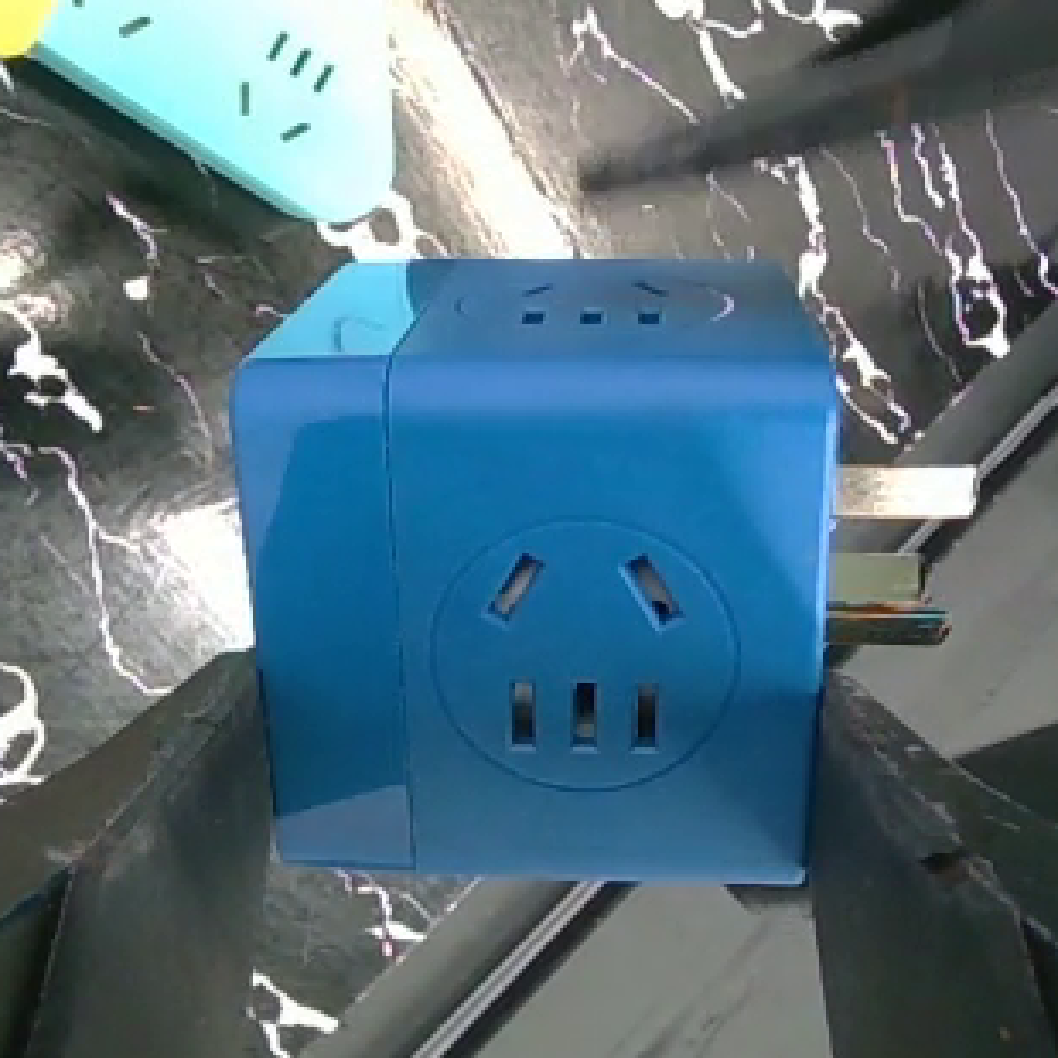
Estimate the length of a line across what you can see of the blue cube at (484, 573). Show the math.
Actual size: about 5.6 cm
Endpoints: (254, 573), (824, 573)
Apparent size = 824 - 254 = 570 px
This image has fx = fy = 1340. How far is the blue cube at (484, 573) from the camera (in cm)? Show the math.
Distance from the camera = focal length * actual size / apparent size = 1340 * 5.6 / 570 = 13.2 cm
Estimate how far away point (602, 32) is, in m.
0.39
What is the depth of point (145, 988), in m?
0.09
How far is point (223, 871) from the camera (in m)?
0.11
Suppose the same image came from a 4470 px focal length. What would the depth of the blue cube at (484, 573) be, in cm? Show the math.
Distance from the camera = focal length * actual size / apparent size = 4470 * 5.6 / 570 = 43.9 cm
